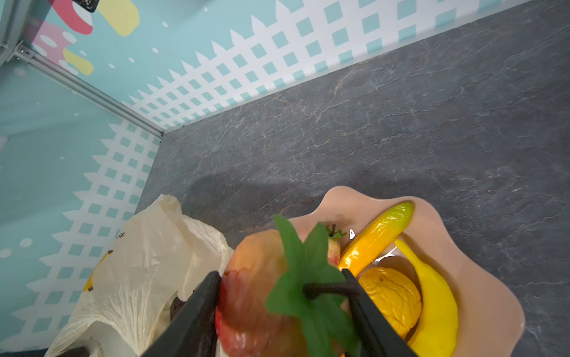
how far away is the strawberry seen at [252, 293] from the camera in this shot
Measure in cm. Tell me briefly.
Answer: Roughly 8.0 cm.
So which is further, the surface at [441, 305] or the surface at [84, 155]? Tell me briefly.
Answer: the surface at [84, 155]
Say how much deeper the surface at [72, 47] sits than the surface at [400, 39]. Measure in cm. Tell me briefly.
Answer: Something like 13.6 cm.
What's the depth to the surface at [310, 152]? Measure in cm. Tell me briefly.
Answer: It's roughly 41.4 cm from the lens.
